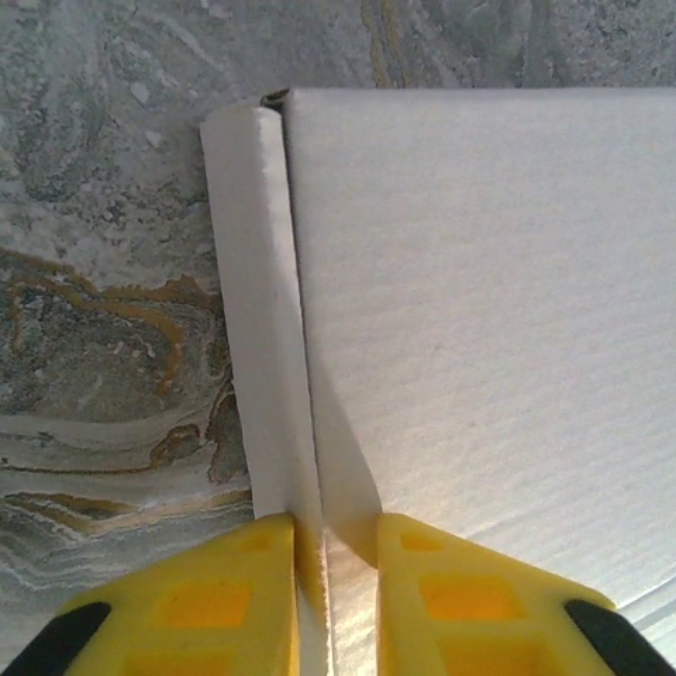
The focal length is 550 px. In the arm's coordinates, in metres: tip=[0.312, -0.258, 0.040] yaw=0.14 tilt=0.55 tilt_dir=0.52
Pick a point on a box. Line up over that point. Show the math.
Box: pixel (497, 295)
Going straight down, the gripper lands at: (332, 546)
Gap right in the picture ≈ 0.035 m
Gap up in the picture ≈ 0.040 m
Picture right, in the arm's axes = (cos(yaw), sin(yaw)) = (cos(0.14), sin(0.14)) = (0.990, 0.140)
Picture up, in the arm's axes = (-sin(yaw), cos(yaw)) = (-0.140, 0.990)
Move = gap right × picture right + gap up × picture up = 0.035 × (0.990, 0.140) + 0.040 × (-0.140, 0.990) = (0.029, 0.045) m
Target = tip + move = (0.312, -0.258) + (0.029, 0.045) = (0.341, -0.213) m
Distance to move = √(0.029² + 0.045²) = 0.054 m
Already lined up (within 0.02 m)? 0.054 ≥ 0.02, so no
